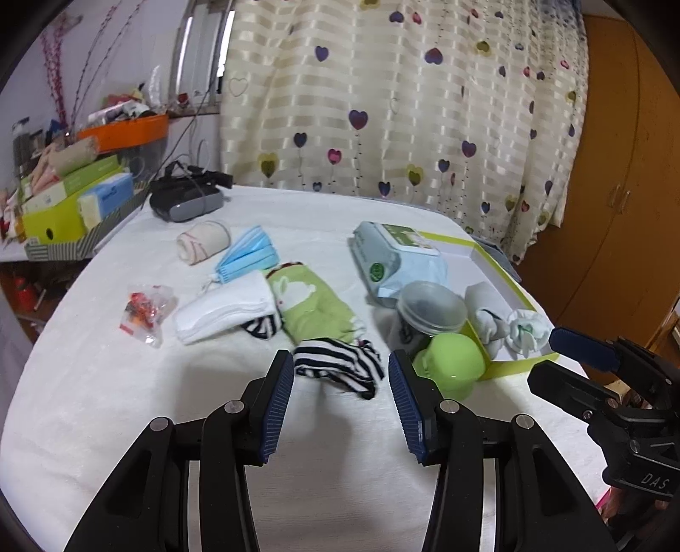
<question>Depth to the black-and-white striped sock at (340, 367), please.
(a) 0.187 meters
(b) 0.099 meters
(c) 0.351 meters</question>
<answer>a</answer>
<question>Does the small wrapped snack at (147, 312) appear closer to the camera than the pink rolled sock at (203, 241) in this picture?
(a) No
(b) Yes</question>
<answer>b</answer>
<question>Give the depth of the white sock at (225, 314) relative to the camera.
(a) 0.452 meters
(b) 0.214 meters</question>
<answer>b</answer>
<question>Where along the depth axis is the surface at (381, 236), counting from the camera?
(a) 0.328 meters
(b) 0.688 meters</question>
<answer>a</answer>
<question>Compared with the black headset at (185, 200), is the green sock at (317, 308) closer to the camera?
(a) Yes
(b) No</question>
<answer>a</answer>
<question>Can you tell how far the surface at (207, 356) is from the camera?
(a) 0.215 meters
(b) 0.475 meters
(c) 0.319 meters
(d) 0.144 meters</question>
<answer>a</answer>
<question>Range to the surface at (205, 159)?
(a) 0.669 meters
(b) 0.972 meters</question>
<answer>a</answer>
